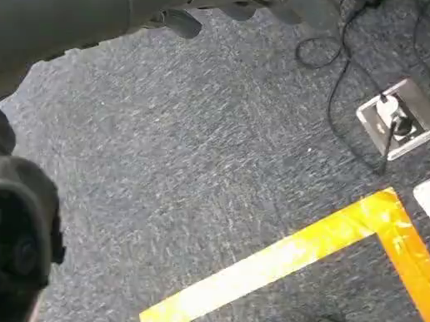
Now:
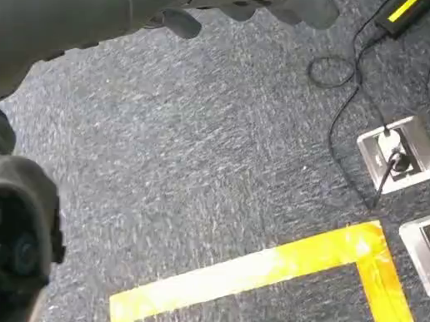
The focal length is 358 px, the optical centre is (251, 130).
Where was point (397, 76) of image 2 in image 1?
[383, 43]
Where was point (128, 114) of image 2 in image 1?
[128, 131]
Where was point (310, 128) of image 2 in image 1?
[308, 110]
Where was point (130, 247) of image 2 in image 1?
[151, 261]
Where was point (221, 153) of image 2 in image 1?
[225, 151]
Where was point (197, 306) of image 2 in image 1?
[227, 307]
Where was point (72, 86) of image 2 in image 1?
[69, 115]
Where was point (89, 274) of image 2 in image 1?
[115, 296]
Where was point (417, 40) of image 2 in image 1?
[396, 4]
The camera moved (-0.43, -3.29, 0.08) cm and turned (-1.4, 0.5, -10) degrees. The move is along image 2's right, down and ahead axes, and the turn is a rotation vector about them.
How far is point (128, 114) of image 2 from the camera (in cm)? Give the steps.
In image 1: (128, 131)
Lens distortion: small
With the camera's turn undone = (128, 131) rotated by (1.4, -0.5, 10) degrees = (127, 101)
Disparity in y = 101 - 114 = -13 px
Pixels from centre = 101 - 130 = -29 px
Depth = (focal length * move down - pixels from centre * move ahead) / disparity = (358 * (-3.29) - (-29) * 0.08) / (-13) = (-1177.82 - (-2.32)) / (-13) = -1175.5 / (-13) = 90.4 cm
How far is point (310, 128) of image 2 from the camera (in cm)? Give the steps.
In image 1: (308, 110)
Lens distortion: small
With the camera's turn undone = (308, 110) rotated by (1.4, -0.5, 10) degrees = (308, 111)
Disparity in y = 111 - 128 = -17 px
Pixels from centre = 111 - 130 = -19 px
Depth = (focal length * move down - pixels from centre * move ahead) / disparity = (358 * (-3.29) - (-19) * 0.08) / (-17) = (-1177.82 - (-1.52)) / (-17) = -1176.3 / (-17) = 69.2 cm
